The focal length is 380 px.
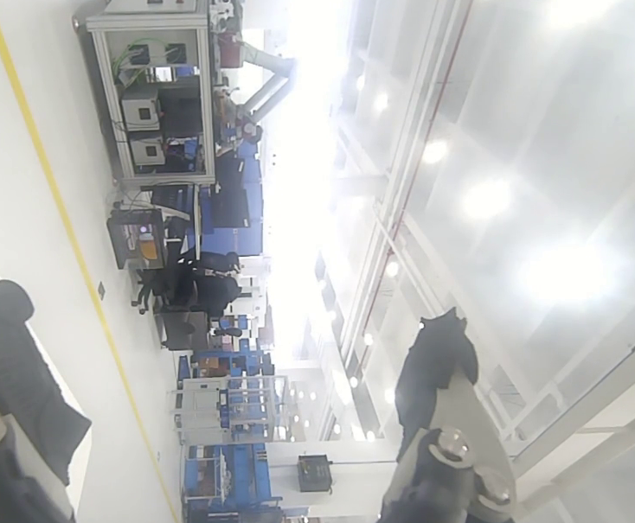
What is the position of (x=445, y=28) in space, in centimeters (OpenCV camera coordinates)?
(131.0, -253.9, 511.6)

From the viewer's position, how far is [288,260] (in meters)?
6.197

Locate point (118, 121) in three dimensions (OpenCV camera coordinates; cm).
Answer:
(-155.8, -108.2, 288.7)

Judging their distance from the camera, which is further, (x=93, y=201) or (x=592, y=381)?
(x=592, y=381)

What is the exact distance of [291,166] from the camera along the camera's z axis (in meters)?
6.134

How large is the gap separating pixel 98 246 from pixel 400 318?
4941mm

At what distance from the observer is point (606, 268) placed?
3790 millimetres

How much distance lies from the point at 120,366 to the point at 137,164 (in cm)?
172.0

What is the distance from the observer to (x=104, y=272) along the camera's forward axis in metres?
2.686

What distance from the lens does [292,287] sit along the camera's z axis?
628.4cm

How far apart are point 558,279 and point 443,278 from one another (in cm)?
150.7

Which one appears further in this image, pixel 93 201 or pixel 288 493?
pixel 288 493

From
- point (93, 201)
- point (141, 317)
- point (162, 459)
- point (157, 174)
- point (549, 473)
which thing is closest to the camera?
point (93, 201)

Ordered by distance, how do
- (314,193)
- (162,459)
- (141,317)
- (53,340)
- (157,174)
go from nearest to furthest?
(53,340) < (157,174) < (141,317) < (162,459) < (314,193)

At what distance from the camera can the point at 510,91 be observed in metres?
4.562

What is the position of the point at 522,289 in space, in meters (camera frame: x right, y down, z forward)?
(2.027, 0.347, 4.578)

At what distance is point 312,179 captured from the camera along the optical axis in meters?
6.273

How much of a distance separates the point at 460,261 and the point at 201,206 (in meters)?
3.297

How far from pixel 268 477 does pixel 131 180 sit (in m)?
4.837

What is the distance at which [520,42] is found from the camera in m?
4.445

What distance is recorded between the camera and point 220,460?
17.979 ft

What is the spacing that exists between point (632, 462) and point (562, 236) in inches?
89.74

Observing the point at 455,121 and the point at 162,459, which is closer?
the point at 162,459
